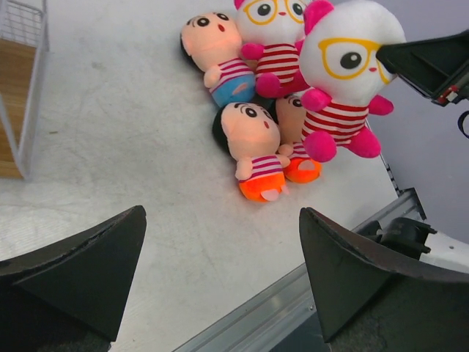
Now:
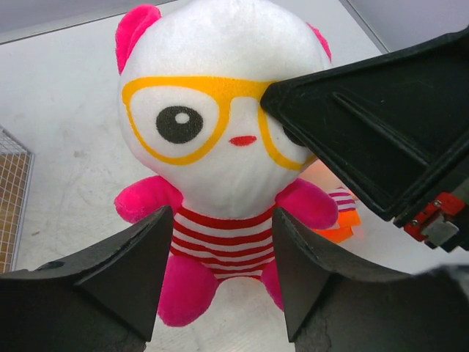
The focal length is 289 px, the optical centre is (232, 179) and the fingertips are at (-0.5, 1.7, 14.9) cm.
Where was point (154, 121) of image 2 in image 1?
[340, 58]
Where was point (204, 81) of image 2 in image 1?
[365, 42]
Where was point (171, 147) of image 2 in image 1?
[344, 70]
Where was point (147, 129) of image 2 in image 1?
[334, 62]
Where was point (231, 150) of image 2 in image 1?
[368, 73]
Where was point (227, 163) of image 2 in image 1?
[366, 79]
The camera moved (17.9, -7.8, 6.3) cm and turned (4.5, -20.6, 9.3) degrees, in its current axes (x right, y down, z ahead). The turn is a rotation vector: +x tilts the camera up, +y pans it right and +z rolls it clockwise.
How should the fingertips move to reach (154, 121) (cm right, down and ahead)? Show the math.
Same point in image 1: (340, 58)
Lens distortion: small
Without the rotation = (340, 58) rotated by (-4.5, 20.6, -9.3) degrees = (450, 33)
Shift in x = 450 − 154 = 296 px
Pixels from centre = 450 − 232 = 218 px
Depth = (focal length × move right − pixels from centre × move ahead) / shift = (289 × 17.9 − 218 × 6.3) / 296 = (5173.1 − 1373.4) / 296 = 3799.7 / 296 = 12.8 cm
Right of the camera = (x − centre x) × depth / focal length = (154 − 232) × 12.8 / 289 = -3.5 cm
Down from the camera = (y − centre y) × depth / focal length = (121 − 179) × 12.8 / 289 = -2.6 cm
From the fingertips = (right, down, depth) − fingertips = (-3.5, -2.6, 12.8) − (-0.5, 1.7, 14.9) = (-3.0, -4.3, -2.1) cm
Between the fingers? no
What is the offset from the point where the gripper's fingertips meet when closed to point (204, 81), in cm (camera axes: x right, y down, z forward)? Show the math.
Same point in image 1: (365, 42)
Lens distortion: small
Without the rotation = (365, 42) rotated by (-4.5, 20.6, -9.3) degrees = (482, 5)
Shift in x = 482 − 204 = 278 px
Pixels from centre = 482 − 232 = 250 px
Depth = (focal length × move right − pixels from centre × move ahead) / shift = (289 × 17.9 − 250 × 6.3) / 278 = (5173.1 − 1575) / 278 = 3598.1 / 278 = 12.9 cm
Right of the camera = (x − centre x) × depth / focal length = (204 − 232) × 12.9 / 289 = -1.2 cm
Down from the camera = (y − centre y) × depth / focal length = (81 − 179) × 12.9 / 289 = -4.4 cm
From the fingertips = (right, down, depth) − fingertips = (-1.2, -4.4, 12.9) − (-0.5, 1.7, 14.9) = (-0.7, -6.1, -2.0) cm
Between the fingers? no
